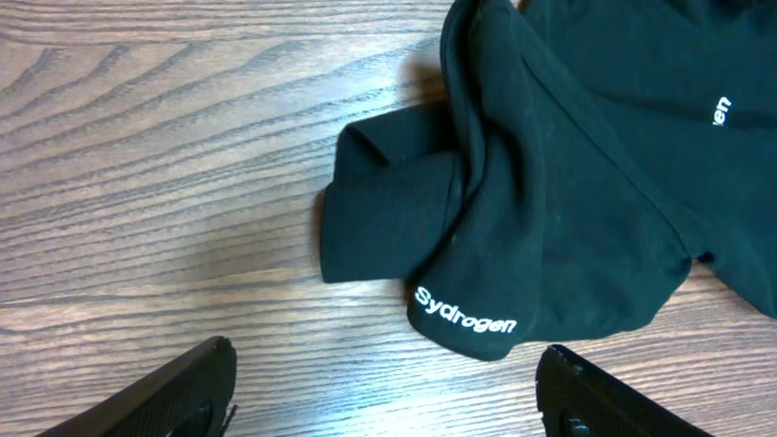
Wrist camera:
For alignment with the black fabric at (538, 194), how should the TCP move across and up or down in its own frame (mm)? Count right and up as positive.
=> [60, 12]
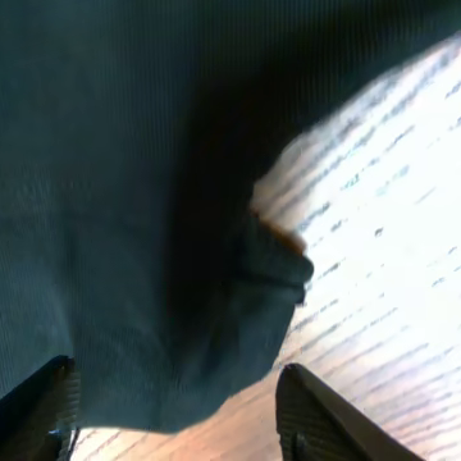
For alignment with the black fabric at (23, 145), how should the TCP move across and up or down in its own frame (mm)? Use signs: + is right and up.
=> [-39, 45]
